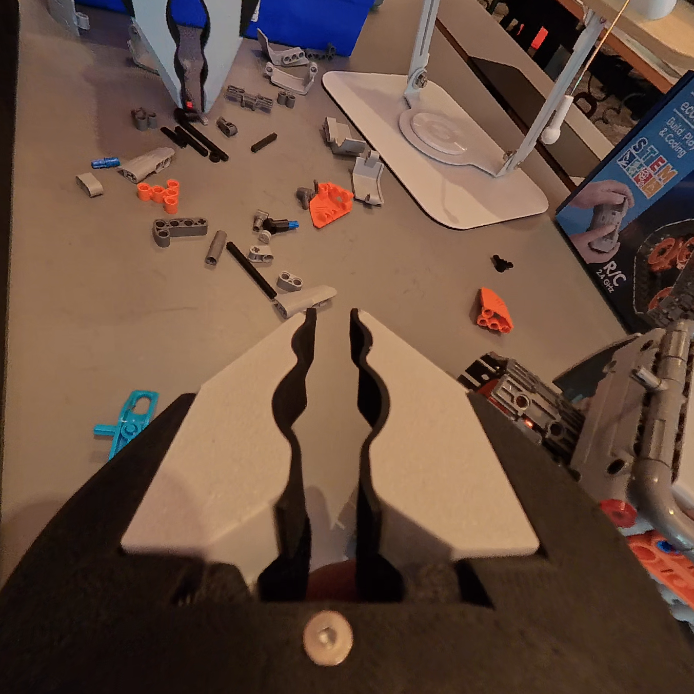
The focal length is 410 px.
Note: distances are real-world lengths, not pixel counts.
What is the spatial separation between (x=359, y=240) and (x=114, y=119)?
19.0 centimetres

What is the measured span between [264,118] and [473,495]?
36.2cm

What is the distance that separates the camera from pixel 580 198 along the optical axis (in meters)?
0.387

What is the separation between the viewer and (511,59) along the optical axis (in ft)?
2.123

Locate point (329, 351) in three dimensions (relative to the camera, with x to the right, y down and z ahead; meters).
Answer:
(-0.011, 0.003, 0.241)

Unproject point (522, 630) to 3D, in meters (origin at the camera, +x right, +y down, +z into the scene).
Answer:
(0.021, 0.035, 0.051)

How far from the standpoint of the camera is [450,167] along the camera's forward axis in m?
0.398

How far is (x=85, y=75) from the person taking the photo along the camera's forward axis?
298 mm

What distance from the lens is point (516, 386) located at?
0.538 feet

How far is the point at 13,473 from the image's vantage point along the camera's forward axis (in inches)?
6.20

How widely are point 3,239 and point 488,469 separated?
0.243 m

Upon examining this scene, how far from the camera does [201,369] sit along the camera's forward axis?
20.8 centimetres

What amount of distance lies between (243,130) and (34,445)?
0.272 m

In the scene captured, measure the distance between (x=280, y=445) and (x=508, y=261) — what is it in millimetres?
323

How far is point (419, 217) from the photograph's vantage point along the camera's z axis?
13.57 inches

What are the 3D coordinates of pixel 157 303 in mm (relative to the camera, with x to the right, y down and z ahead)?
(-102, -23, 220)

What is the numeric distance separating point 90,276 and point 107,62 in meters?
0.214

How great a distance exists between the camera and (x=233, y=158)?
30.5 cm
